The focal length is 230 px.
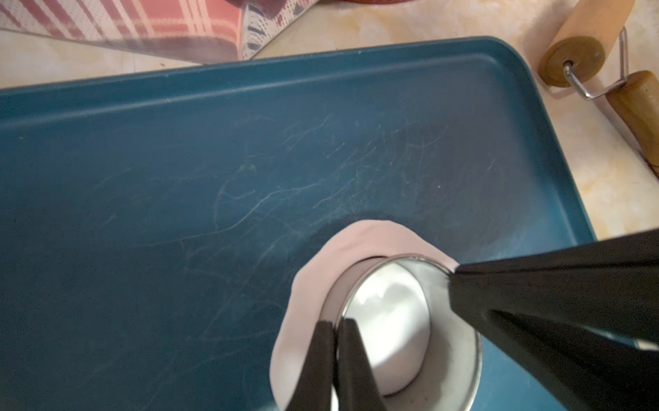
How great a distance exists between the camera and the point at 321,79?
0.447 ft

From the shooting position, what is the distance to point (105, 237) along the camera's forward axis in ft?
0.327

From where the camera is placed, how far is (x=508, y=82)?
0.596 ft

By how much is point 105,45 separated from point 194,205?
0.086 m

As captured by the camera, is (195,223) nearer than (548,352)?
No

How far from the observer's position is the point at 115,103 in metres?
0.106

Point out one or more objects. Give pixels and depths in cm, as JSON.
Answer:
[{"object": "small steel cup", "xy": [448, 358], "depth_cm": 11.7}, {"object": "wooden roller", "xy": [589, 41], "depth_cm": 17.1}, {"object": "dough", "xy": [303, 303], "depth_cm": 11.4}]

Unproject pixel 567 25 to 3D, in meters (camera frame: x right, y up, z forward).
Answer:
(0.188, 0.133, 0.179)

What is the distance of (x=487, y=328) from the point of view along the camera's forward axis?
91 millimetres

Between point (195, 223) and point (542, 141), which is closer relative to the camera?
point (195, 223)

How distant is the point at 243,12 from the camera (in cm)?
13.5

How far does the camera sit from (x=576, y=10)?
0.582 ft

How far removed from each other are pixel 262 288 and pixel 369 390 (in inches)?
2.56

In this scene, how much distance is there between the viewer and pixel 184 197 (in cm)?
10.9

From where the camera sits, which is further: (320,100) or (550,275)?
(320,100)

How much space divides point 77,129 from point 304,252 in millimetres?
111

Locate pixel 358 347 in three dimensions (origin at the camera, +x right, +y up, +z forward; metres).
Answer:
(0.010, -0.044, 0.078)

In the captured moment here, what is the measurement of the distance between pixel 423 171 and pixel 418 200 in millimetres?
19
